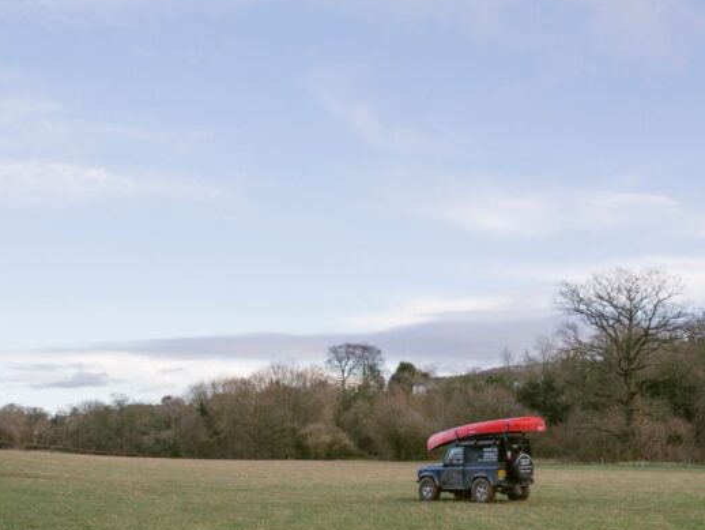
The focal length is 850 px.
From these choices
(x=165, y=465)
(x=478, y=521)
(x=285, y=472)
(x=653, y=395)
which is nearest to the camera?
(x=478, y=521)

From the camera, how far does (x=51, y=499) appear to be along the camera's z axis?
27763 millimetres

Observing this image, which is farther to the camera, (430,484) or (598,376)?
(598,376)

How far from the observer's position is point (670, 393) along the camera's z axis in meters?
77.2

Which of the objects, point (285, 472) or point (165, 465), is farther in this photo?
point (165, 465)

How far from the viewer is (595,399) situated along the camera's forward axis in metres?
74.9

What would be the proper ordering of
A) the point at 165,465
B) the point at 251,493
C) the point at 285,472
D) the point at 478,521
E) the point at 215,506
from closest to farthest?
the point at 478,521 → the point at 215,506 → the point at 251,493 → the point at 285,472 → the point at 165,465

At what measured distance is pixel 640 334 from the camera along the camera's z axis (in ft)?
234

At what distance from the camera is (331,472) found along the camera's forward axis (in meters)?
54.2

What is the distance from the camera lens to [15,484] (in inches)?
1348

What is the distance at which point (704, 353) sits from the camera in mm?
73387

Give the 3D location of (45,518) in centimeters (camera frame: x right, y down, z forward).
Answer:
(-788, 650, 2159)

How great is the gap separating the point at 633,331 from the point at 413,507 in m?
50.2

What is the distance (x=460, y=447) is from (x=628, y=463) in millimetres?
42081

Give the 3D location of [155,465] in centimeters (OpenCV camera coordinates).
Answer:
(-1476, 1498, 6334)

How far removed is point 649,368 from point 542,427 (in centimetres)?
5167

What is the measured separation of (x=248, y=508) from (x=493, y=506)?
7.41 metres

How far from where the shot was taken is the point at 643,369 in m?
73.6

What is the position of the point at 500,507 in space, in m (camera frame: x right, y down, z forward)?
(4.35, 7.18, 25.78)

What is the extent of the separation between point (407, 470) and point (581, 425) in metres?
21.6

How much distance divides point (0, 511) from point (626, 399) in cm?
5797

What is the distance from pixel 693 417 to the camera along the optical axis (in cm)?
7536

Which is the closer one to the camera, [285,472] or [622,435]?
[285,472]
